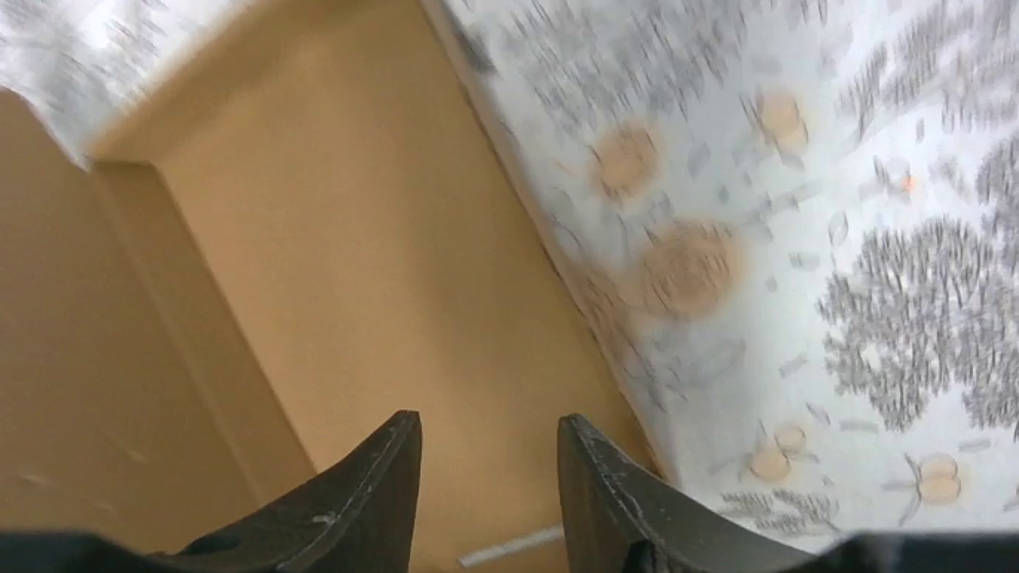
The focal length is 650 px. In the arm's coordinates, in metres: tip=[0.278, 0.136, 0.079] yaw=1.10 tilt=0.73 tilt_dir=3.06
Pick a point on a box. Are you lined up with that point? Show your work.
Box: pixel (155, 321)
Spot straight below the gripper: (561, 359)
Error right in the image ≈ -0.136 m
Error up in the image ≈ 0.013 m
Image right, in the arm's axes = (cos(yaw), sin(yaw)) = (cos(1.10), sin(1.10)) = (0.454, 0.891)
Image up, in the arm's axes = (-sin(yaw), cos(yaw)) = (-0.891, 0.454)
Move = error right × image right + error up × image up = -0.136 × (0.454, 0.891) + 0.013 × (-0.891, 0.454) = (-0.073, -0.115) m
Target = tip + move = (0.278, 0.136) + (-0.073, -0.115) = (0.205, 0.021) m
Distance to move = √((-0.073)² + (-0.115)²) = 0.136 m
Lined up (within 0.02 m)? 0.136 ≥ 0.02, so no
